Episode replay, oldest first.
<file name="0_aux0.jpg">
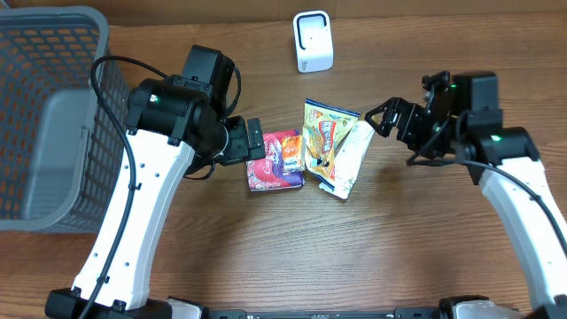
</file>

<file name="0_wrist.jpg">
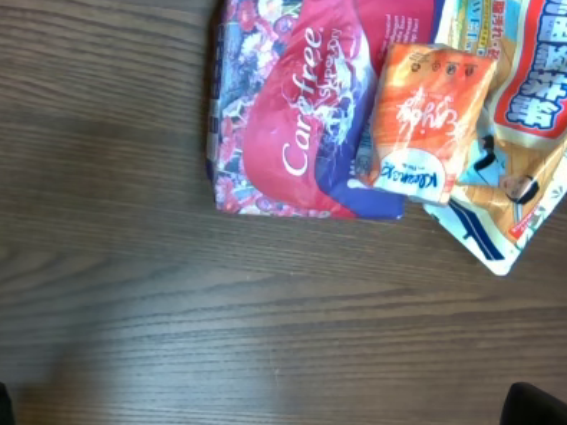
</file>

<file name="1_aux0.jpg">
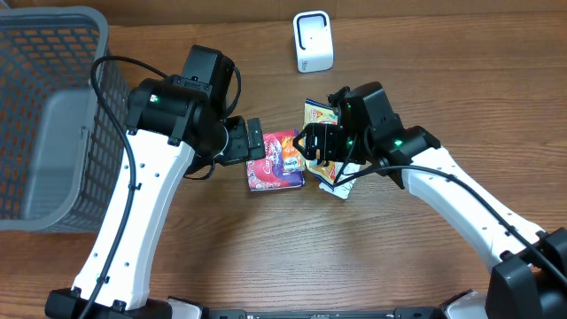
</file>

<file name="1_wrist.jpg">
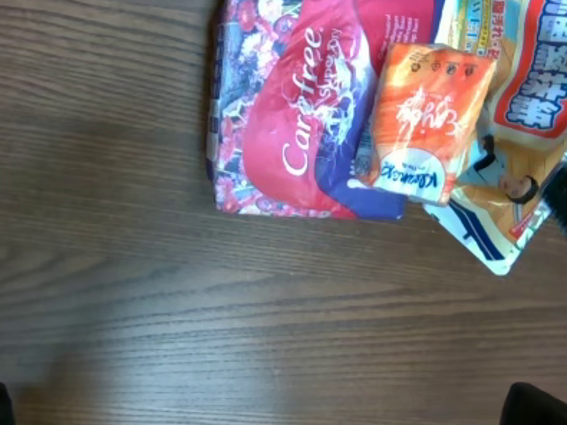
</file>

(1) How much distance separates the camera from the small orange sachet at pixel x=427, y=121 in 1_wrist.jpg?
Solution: 232 millimetres
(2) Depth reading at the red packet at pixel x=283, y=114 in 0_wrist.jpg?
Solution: 253 millimetres
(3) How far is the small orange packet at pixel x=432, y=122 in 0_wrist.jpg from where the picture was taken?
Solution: 231 millimetres
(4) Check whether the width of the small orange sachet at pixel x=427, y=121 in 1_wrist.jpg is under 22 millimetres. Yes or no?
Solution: no
